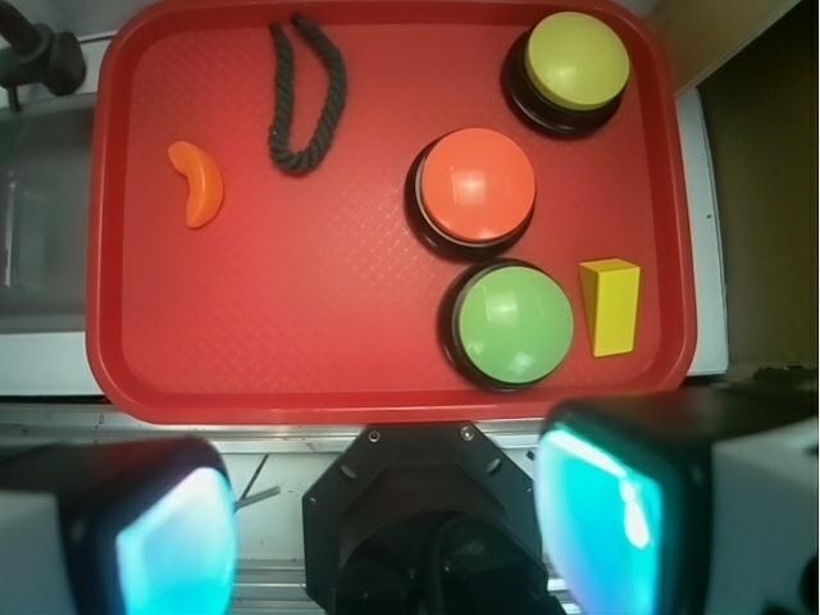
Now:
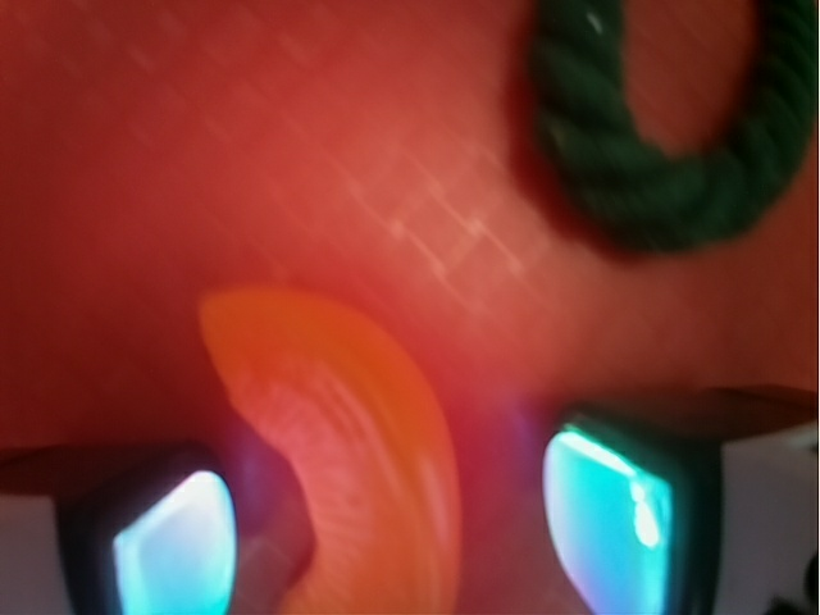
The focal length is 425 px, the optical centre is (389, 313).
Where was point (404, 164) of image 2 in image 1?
[248, 134]
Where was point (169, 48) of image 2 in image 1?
[202, 112]
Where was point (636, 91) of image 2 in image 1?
[299, 116]
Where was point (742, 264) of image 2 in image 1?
[326, 152]
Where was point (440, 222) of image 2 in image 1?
[255, 145]
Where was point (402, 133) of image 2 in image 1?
[248, 128]
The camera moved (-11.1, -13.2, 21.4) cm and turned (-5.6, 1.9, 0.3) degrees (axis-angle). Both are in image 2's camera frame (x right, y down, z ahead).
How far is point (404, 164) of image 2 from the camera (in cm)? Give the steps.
Match in image 1: (248, 134)
Lens distortion: small
Corrected for the turn = (248, 134) rotated by (5.6, -1.9, -0.3) degrees = (224, 81)
Parallax in x = 224 − 404 = -180 px
Pixels from centre = 224 − 389 = -165 px
Depth = (focal length × move right − pixels from centre × move ahead) / parallax = (425 × (-11.1) − (-165) × 21.4) / (-180) = (-4717.5 − (-3531)) / (-180) = -1186.5 / (-180) = 6.6 cm
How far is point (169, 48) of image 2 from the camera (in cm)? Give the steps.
Match in image 1: (202, 112)
Lens distortion: too large to triangulate
Depth ≈ 5.7 cm
